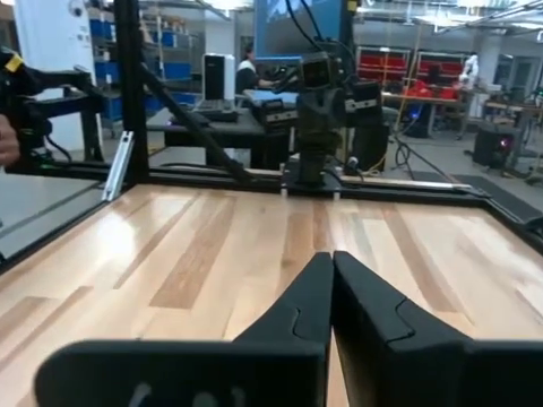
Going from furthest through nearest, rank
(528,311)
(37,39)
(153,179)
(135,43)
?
(37,39) > (153,179) > (135,43) > (528,311)

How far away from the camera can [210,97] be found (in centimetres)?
208.9

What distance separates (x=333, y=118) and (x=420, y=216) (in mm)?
297

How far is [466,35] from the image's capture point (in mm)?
4685

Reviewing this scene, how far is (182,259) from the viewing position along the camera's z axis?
19.81 inches

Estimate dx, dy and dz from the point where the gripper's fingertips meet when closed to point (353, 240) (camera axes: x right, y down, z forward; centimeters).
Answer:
(11.4, 4.0, 47.6)

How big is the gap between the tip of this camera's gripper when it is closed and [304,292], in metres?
0.033

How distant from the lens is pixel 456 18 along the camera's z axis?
4593mm

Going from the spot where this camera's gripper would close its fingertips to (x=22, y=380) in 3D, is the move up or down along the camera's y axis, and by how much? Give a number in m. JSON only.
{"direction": "down", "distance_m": 0.122}

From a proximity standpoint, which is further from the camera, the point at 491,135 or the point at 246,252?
the point at 491,135

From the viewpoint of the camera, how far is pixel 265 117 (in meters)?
0.590

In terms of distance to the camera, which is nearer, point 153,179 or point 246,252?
point 246,252

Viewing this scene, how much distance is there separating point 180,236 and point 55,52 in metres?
4.148

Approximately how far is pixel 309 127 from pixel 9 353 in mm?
441

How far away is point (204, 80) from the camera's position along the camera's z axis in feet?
6.776

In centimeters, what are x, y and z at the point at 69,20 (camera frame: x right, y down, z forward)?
(-202.5, -183.9, 383.8)

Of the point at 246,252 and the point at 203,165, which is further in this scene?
the point at 203,165

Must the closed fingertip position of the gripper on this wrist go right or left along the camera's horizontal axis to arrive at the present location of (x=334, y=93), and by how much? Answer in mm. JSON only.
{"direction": "right", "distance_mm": 77}

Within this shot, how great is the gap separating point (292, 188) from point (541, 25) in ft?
17.676

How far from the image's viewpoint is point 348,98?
568 mm

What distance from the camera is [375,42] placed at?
4852 millimetres

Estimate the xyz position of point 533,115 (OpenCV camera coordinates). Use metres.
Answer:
(3.431, -1.150, 4.568)

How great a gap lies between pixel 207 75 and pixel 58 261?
174.5cm

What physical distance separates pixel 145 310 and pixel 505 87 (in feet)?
18.354

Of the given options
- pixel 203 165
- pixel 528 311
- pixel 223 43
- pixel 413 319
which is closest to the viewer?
pixel 413 319

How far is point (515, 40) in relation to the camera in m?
4.515

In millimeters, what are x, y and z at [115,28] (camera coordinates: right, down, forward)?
(-287, -324, 701)
